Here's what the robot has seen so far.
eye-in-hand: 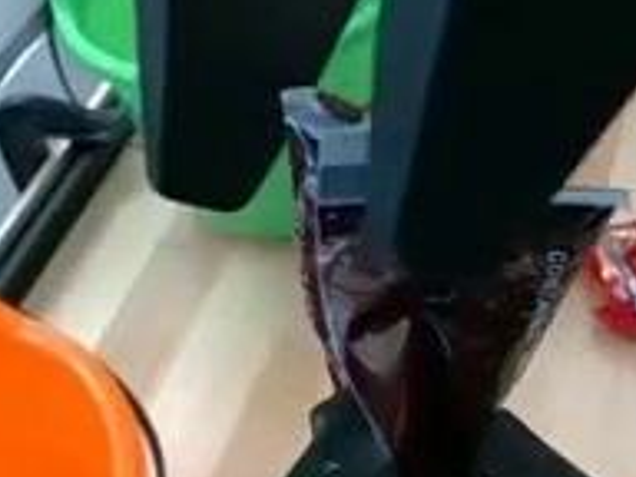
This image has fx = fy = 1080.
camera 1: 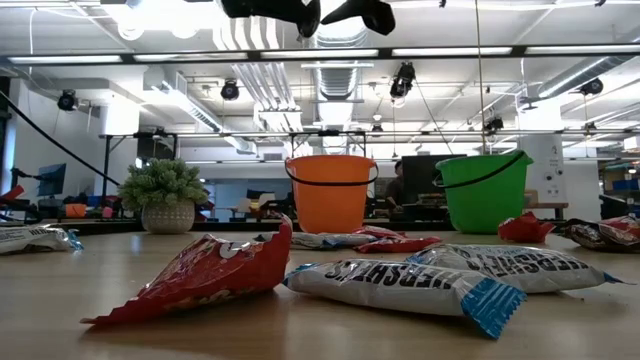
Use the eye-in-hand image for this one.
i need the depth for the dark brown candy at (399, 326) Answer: The dark brown candy at (399, 326) has a depth from the camera of 0.095 metres.
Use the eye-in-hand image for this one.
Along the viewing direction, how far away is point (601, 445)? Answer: From the look of it, point (601, 445) is 0.441 metres from the camera.
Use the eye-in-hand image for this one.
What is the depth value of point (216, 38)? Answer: From where the picture was taken, point (216, 38) is about 0.116 metres away.
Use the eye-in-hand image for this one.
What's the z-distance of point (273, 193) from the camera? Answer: From where the picture was taken, point (273, 193) is about 0.510 metres away.
